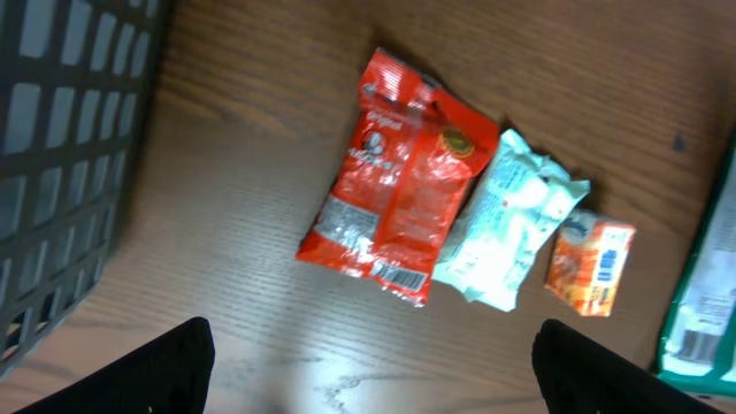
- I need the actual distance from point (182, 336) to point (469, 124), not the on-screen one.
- About 24.8 centimetres apart.
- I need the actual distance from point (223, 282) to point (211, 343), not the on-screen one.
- About 22.2 centimetres apart.
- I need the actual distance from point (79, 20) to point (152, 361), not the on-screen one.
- About 15.4 centimetres apart.
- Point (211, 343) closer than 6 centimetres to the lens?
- No
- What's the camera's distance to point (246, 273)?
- It's 30.4 centimetres away.
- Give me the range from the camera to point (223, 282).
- 30.4 centimetres.
